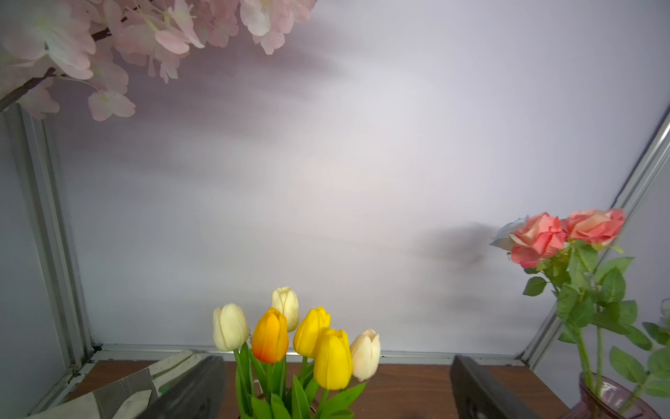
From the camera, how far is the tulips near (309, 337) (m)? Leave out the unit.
0.21
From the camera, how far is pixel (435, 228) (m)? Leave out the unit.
0.53
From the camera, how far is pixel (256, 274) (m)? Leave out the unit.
0.51
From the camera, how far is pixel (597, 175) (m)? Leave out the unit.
0.55
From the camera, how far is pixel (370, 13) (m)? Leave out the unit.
0.36
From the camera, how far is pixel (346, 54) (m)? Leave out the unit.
0.38
